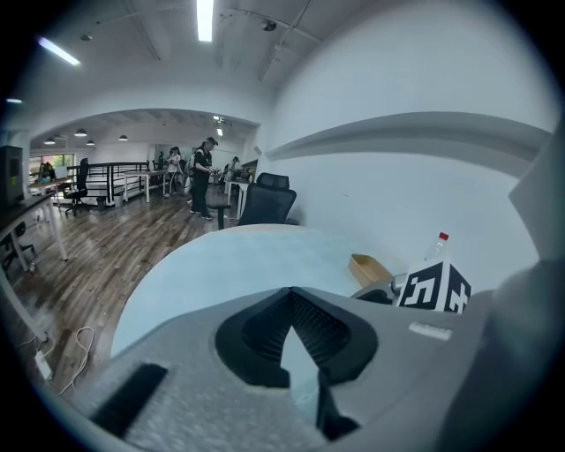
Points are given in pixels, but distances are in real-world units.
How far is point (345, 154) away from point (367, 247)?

approx. 75.2 centimeters

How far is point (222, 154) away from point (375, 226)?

approx. 537.2 centimeters

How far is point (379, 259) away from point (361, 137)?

approx. 86.7 centimeters

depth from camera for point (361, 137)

approx. 80.5 centimeters

